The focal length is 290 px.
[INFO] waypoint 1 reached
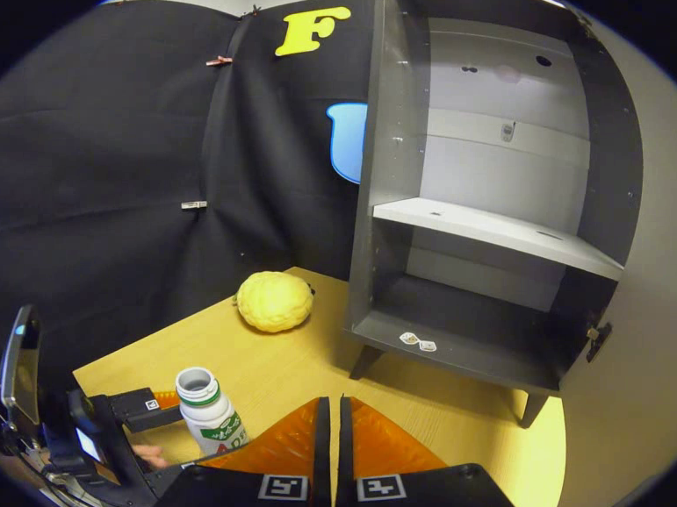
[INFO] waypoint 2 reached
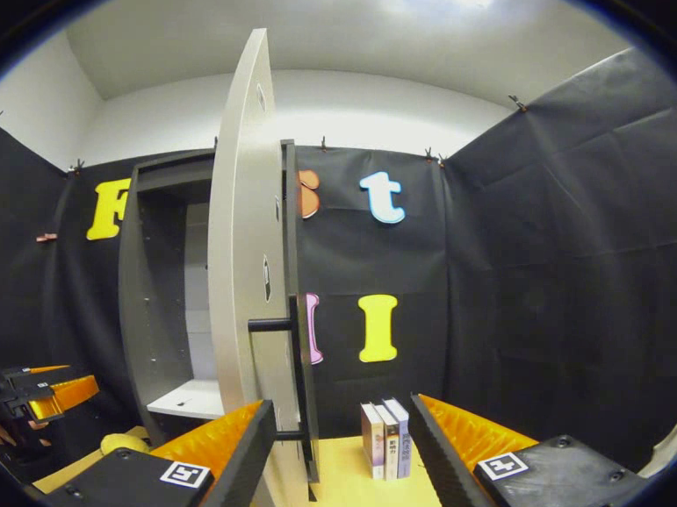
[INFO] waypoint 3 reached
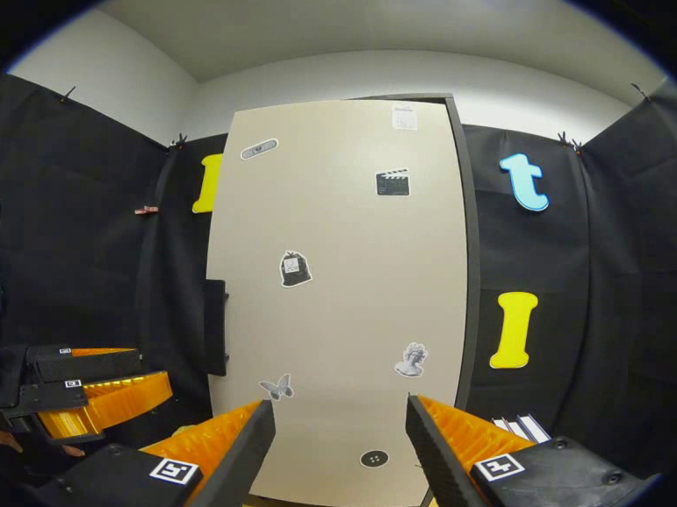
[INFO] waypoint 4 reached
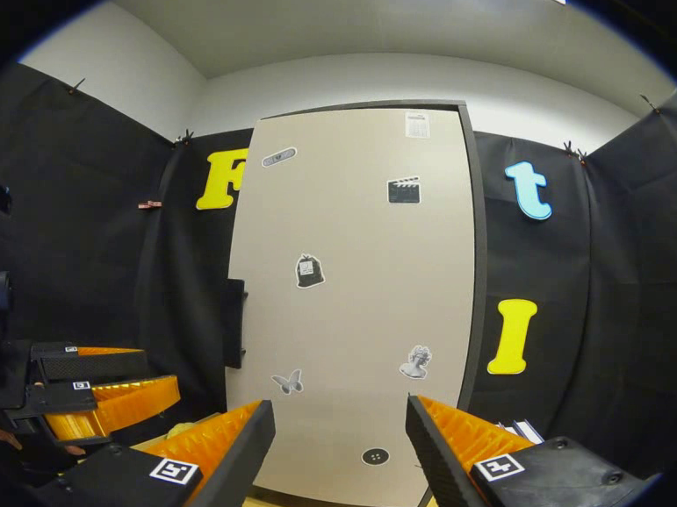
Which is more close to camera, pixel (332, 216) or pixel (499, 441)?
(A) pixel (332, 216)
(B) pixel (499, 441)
(B)
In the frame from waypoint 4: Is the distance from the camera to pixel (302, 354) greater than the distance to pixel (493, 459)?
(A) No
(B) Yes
(B)
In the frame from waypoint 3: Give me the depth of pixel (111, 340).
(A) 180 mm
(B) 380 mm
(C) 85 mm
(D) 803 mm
(D)
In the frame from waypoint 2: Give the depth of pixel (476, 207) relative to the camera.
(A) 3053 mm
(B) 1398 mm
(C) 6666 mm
(B)
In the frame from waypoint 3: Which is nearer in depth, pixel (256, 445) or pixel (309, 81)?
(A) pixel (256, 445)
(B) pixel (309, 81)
(A)
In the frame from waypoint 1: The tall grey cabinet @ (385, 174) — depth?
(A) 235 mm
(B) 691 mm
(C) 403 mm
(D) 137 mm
(C)
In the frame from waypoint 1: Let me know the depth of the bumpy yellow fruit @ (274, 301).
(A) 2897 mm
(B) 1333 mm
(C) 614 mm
(C)
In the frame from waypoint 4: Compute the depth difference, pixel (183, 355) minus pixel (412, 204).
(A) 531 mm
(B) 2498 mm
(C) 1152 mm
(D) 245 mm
(A)
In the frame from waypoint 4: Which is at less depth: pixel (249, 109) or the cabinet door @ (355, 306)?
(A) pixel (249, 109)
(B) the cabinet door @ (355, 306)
(B)
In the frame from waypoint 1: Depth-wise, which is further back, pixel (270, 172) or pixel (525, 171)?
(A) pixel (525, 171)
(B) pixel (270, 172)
(B)
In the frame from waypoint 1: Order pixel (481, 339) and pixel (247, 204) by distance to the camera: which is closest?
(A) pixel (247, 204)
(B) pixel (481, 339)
(B)
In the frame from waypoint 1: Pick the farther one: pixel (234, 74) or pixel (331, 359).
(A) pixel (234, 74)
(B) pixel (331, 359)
(A)
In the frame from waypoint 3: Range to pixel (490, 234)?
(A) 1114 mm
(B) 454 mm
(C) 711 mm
(A)
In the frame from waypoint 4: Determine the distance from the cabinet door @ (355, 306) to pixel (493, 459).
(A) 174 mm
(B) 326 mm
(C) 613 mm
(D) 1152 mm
(B)
